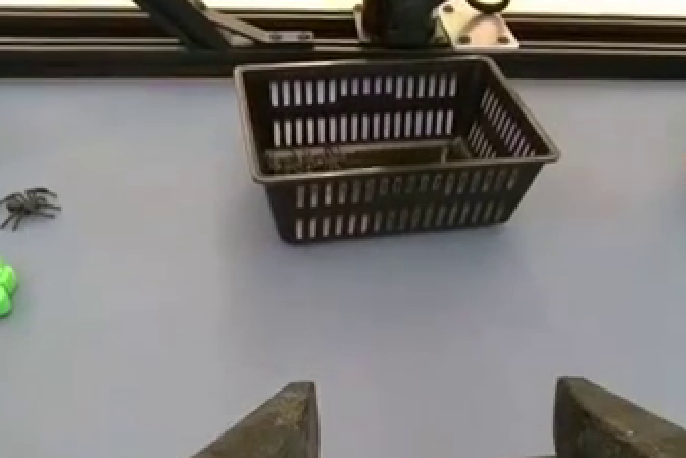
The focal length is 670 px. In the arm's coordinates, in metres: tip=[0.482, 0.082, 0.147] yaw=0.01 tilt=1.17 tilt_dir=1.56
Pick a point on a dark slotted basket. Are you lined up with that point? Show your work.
Dark slotted basket: at (401, 146)
Spot straight below the gripper: below the picture
Gap right in the picture ~ 0.015 m
Gap up in the picture ~ 0.310 m
Picture right, in the arm's axes = (cos(yaw), sin(yaw)) = (cos(0.01), sin(0.01)) = (1.000, 0.010)
Picture up, in the arm's axes = (-sin(yaw), cos(yaw)) = (-0.010, 1.000)
Move = gap right * picture right + gap up * picture up = 0.015 * (1.000, 0.010) + 0.310 * (-0.010, 1.000) = (0.012, 0.310) m
Goal = tip + move = (0.482, 0.082) + (0.012, 0.310) = (0.494, 0.392) m
Distance to move = sqrt(0.012**2 + 0.310**2) = 0.310 m
Lined up (within 0.02 m)? 0.310 >= 0.02, so no
